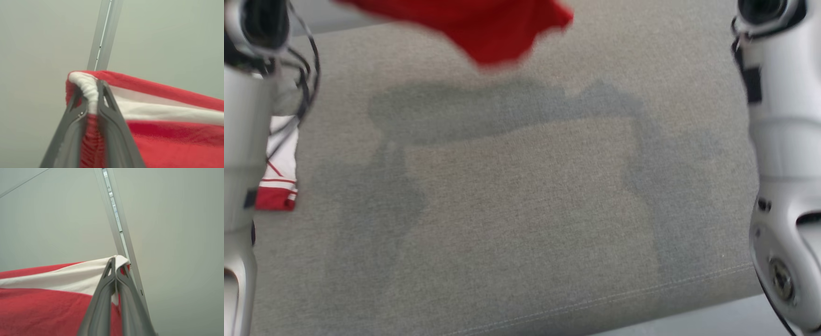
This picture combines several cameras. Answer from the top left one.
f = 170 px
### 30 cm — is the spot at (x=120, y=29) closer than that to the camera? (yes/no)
No.

